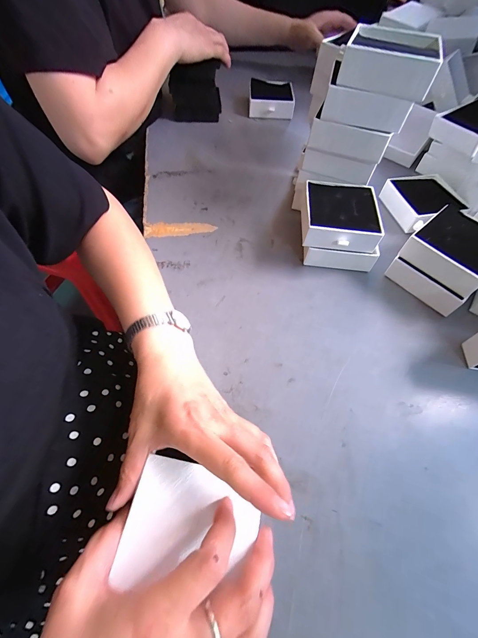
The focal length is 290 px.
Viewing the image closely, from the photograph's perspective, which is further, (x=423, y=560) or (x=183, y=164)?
(x=183, y=164)

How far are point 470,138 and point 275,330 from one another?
43.0cm

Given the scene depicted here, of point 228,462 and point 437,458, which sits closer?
point 228,462

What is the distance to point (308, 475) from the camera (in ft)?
0.830

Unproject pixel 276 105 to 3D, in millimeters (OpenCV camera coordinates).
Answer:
(77, -433, 582)

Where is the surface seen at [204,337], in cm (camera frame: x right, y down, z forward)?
(-3.9, 2.0, 31.8)

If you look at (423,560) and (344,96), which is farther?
(344,96)

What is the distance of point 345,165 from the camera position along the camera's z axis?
360 millimetres

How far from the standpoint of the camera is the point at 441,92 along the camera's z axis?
0.528 metres

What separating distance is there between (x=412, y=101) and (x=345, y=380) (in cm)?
29.4

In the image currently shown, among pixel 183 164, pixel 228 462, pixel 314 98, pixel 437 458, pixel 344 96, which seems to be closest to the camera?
pixel 228 462

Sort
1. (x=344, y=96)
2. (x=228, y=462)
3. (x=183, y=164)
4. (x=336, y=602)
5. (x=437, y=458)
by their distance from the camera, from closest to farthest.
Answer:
(x=228, y=462) < (x=336, y=602) < (x=437, y=458) < (x=344, y=96) < (x=183, y=164)

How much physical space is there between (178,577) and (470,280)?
1.209 feet

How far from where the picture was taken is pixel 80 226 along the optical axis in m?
0.279

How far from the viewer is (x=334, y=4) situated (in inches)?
25.90

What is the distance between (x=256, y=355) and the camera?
31.0cm

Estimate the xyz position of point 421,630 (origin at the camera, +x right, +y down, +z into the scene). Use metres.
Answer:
(0.128, 0.220, 0.202)

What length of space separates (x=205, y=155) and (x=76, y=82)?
237mm

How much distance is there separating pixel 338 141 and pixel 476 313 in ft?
0.872

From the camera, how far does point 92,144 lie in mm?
385

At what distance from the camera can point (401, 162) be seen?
522 millimetres

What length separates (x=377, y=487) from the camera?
0.251 meters

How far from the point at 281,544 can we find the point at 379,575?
76 mm
